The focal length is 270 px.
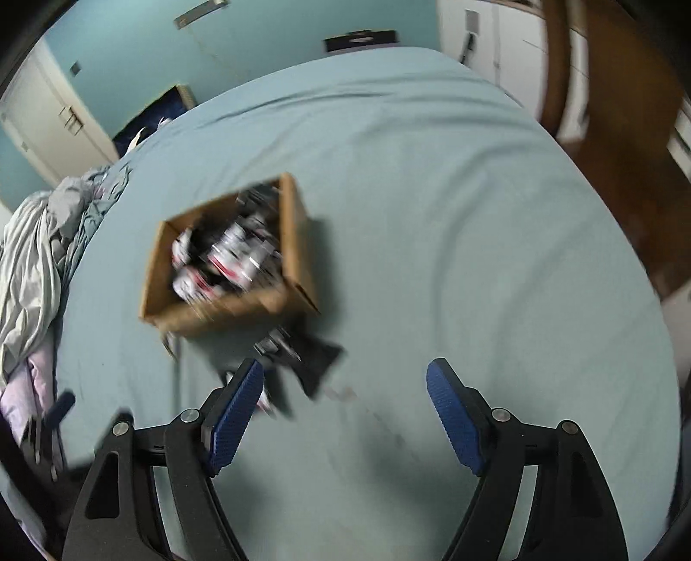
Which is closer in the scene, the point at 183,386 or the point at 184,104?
the point at 183,386

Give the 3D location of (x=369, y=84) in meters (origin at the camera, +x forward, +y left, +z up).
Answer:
(0.410, -0.049, 0.415)

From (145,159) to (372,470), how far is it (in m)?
0.830

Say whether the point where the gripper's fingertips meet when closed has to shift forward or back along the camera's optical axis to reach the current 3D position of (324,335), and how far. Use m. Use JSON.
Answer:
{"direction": "forward", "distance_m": 0.108}

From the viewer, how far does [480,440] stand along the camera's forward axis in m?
0.063

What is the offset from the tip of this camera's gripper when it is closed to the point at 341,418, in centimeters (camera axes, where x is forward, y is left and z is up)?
(7.9, 0.4, -7.0)

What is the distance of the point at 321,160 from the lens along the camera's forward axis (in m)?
0.330

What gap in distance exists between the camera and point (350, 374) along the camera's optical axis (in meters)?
0.221

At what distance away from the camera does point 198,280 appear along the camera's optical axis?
20.6 centimetres

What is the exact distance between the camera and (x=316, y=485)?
18.7 cm

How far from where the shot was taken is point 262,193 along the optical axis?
227 millimetres

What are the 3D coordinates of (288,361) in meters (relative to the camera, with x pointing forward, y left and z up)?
(0.221, 0.048, -0.060)

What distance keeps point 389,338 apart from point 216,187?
13.19 inches

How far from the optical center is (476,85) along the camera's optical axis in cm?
37.2

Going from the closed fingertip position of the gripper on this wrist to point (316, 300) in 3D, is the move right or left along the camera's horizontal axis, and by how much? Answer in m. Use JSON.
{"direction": "left", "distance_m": 0.027}

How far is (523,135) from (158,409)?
633 millimetres

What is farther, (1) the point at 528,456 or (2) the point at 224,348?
(2) the point at 224,348

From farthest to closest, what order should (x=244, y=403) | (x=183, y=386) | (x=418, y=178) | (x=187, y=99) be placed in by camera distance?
(x=187, y=99)
(x=418, y=178)
(x=183, y=386)
(x=244, y=403)

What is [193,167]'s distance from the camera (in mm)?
401

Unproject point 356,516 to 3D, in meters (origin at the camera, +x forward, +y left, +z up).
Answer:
(0.171, -0.010, -0.195)

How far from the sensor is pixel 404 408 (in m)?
0.202

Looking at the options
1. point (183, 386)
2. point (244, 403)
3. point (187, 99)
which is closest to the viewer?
point (244, 403)

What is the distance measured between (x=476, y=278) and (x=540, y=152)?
0.266 metres

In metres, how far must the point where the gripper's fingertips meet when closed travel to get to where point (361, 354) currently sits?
0.099

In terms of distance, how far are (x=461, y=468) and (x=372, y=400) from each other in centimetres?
10.2

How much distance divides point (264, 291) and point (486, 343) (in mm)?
190

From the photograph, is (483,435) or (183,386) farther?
(183,386)
